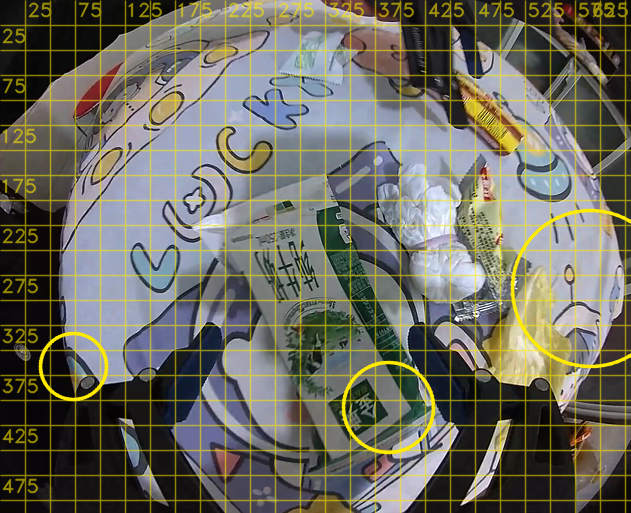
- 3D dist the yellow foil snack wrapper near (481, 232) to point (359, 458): 149 millimetres
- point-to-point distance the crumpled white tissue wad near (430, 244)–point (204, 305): 142 millimetres
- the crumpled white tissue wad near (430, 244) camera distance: 127 millimetres
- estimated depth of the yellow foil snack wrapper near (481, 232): 112 millimetres
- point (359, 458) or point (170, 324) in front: point (359, 458)
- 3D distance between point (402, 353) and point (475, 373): 58 millimetres
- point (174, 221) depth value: 152 millimetres
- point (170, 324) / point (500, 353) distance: 229 millimetres
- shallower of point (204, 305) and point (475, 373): point (475, 373)
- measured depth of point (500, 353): 126 millimetres
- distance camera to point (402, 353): 123 millimetres
